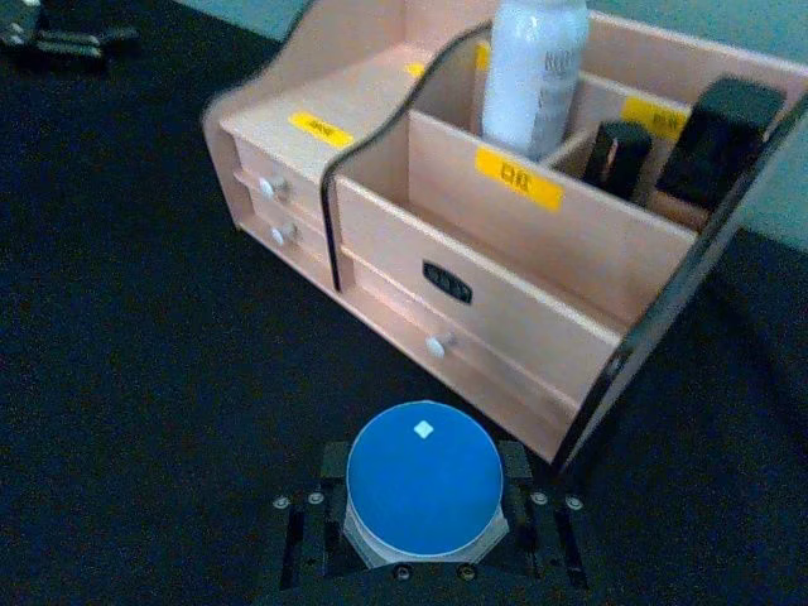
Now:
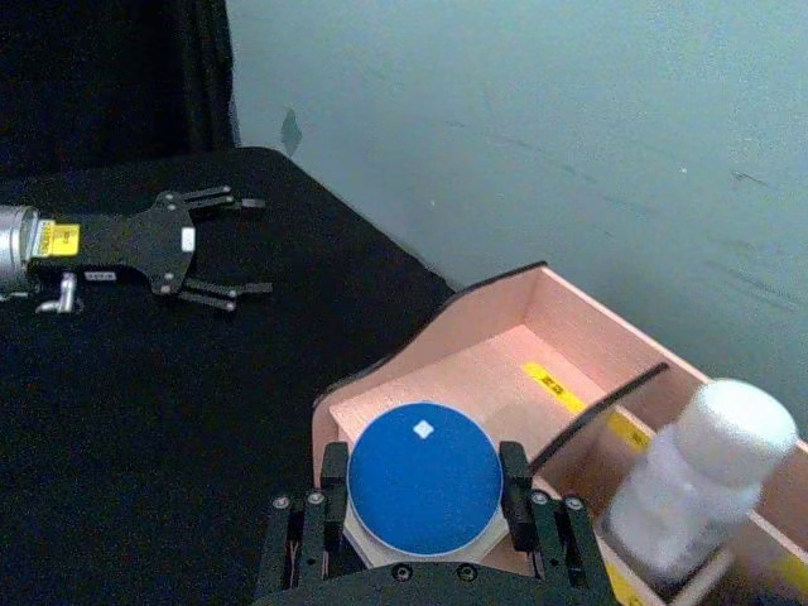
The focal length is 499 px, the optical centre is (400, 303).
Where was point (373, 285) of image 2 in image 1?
hidden
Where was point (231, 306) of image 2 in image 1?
[96, 52]
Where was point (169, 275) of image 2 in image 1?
[17, 26]
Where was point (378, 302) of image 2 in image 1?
hidden
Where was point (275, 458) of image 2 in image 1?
[196, 218]
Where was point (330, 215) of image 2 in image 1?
[211, 34]
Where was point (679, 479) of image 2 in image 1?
[516, 24]
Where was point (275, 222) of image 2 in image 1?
[155, 49]
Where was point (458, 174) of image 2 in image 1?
out of view
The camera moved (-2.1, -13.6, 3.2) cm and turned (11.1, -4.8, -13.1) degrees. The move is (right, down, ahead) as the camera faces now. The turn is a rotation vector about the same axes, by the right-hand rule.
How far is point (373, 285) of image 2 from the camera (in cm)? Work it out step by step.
In image 1: hidden, so can't triangulate
Depth by eye ≈ 55.1 cm
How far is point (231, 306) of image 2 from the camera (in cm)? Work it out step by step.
In image 1: (96, 52)
Lens distortion: small
With the camera's turn undone = (96, 52) rotated by (-11.1, 4.8, 13.1) degrees = (218, 121)
Parallax in y = 121 - 306 = -185 px
Pixels from centre = 121 - 303 = -182 px
Depth = (focal length × move down - pixels from centre × move ahead) / parallax = (499 × (-13.6) - (-182) × 3.2) / (-185) = (-6786.4 - (-582.4)) / (-185) = -6204 / (-185) = 33.5 cm
